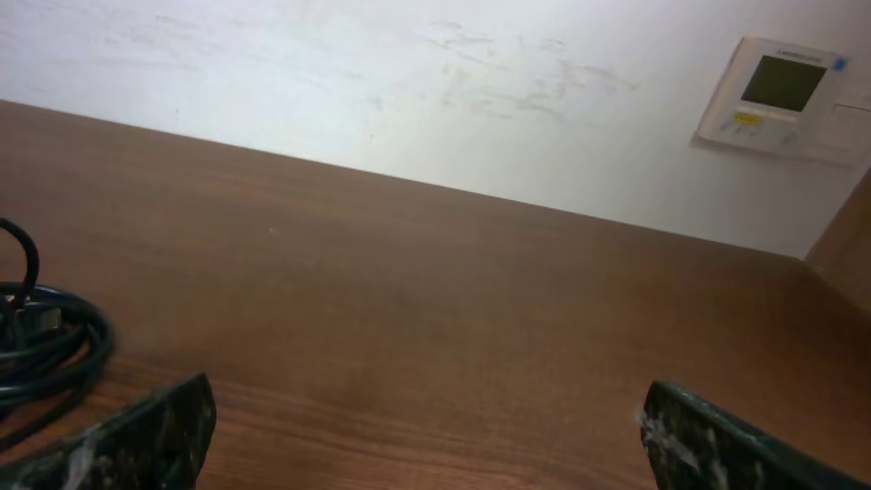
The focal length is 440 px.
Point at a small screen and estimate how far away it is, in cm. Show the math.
Location: (776, 93)
Endpoints: (752, 76), (814, 90)
Size in pixels = sqrt((814 - 752)**2 + (90 - 76)**2) = 64 px
Physical size ~ 8.2 cm
Depth = focal length * physical size / size in pixels = 440 * 8.2 / 64 = 56.4 cm
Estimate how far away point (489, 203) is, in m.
0.622
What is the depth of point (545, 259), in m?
0.515
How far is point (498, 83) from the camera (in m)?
0.564
